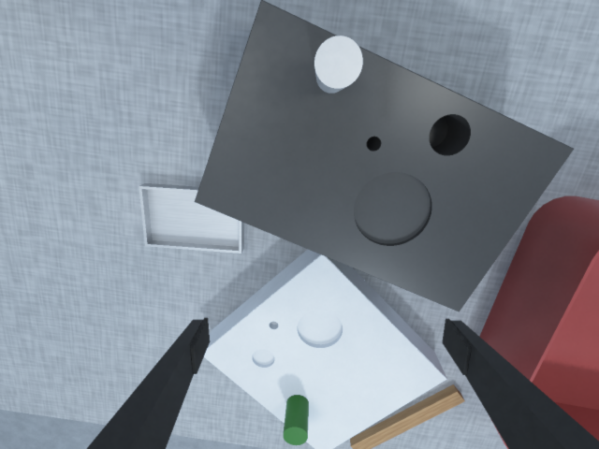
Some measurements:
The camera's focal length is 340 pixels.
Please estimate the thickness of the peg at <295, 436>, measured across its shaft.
2.0 centimeters

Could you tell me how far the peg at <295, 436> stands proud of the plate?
3.2 centimeters

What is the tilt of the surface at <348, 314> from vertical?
90°

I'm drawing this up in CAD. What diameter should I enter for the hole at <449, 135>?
2.1 centimeters

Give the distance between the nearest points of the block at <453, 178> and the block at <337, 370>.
1.6 centimeters

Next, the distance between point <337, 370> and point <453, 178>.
18.6 centimeters

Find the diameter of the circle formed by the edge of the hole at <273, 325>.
0.8 centimeters

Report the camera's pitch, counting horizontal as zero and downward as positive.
70°

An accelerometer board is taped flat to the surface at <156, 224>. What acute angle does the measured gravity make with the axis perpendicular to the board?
0°

